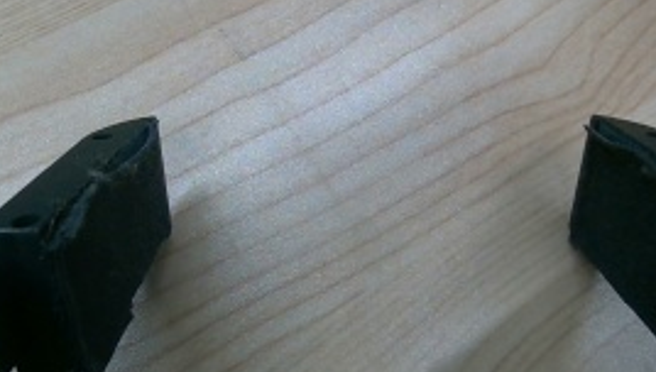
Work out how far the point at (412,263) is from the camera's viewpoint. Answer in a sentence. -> Relative to the camera, the point at (412,263) sits at a depth of 0.099 metres.
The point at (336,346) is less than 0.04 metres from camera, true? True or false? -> False.
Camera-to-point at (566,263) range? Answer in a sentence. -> Along the camera's viewing axis, the point at (566,263) is 0.099 metres out.
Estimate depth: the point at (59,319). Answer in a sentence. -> Along the camera's viewing axis, the point at (59,319) is 0.066 metres out.
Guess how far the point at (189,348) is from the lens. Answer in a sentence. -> The range from the camera to the point at (189,348) is 0.094 metres.
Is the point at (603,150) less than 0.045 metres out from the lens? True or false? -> False.
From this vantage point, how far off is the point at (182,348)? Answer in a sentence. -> Along the camera's viewing axis, the point at (182,348) is 0.094 metres out.
